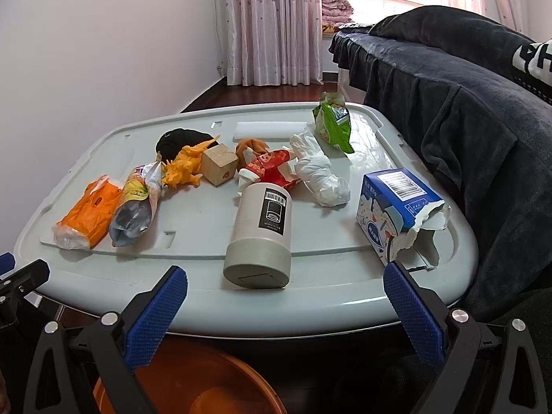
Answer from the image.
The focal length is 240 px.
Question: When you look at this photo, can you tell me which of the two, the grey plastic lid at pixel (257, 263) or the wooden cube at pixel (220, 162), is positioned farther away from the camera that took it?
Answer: The wooden cube

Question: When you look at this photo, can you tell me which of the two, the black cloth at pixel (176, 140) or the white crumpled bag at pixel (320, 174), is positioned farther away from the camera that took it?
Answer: The black cloth

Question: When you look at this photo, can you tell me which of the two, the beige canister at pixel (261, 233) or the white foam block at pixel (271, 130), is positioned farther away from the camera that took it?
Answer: The white foam block

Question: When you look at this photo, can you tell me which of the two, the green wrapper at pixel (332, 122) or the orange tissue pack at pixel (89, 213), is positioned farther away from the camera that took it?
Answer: The green wrapper

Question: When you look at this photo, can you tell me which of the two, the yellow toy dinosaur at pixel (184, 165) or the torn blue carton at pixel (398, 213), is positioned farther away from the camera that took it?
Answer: The yellow toy dinosaur

